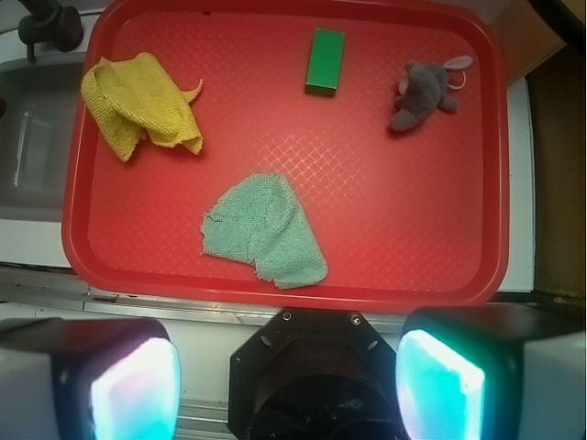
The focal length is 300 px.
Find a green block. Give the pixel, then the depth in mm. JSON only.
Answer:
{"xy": [326, 61], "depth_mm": 287}

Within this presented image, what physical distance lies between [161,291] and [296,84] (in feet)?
0.775

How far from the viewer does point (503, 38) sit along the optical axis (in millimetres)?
275

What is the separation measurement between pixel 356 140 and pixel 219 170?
5.32 inches

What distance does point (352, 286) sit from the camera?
11.15 inches

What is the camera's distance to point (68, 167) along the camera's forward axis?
0.922ft

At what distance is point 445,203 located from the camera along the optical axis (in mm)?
287

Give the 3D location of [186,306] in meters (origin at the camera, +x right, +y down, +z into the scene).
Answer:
(-0.087, 0.078, 0.285)

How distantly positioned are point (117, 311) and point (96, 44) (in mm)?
272

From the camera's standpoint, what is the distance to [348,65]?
296 millimetres

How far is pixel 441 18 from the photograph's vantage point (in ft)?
0.950

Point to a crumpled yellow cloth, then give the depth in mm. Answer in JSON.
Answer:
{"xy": [138, 104], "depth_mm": 273}

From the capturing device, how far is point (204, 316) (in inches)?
11.18

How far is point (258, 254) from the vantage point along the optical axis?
0.280 metres

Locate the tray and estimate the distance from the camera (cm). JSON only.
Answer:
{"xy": [395, 212], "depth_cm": 28.7}

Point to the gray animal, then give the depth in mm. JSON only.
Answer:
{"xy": [422, 93], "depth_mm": 259}

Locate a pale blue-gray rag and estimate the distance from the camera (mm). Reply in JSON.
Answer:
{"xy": [266, 229], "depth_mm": 280}

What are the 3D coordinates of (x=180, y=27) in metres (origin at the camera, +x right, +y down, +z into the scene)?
(-0.102, -0.205, 0.302)

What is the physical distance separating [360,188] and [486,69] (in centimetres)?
18.1
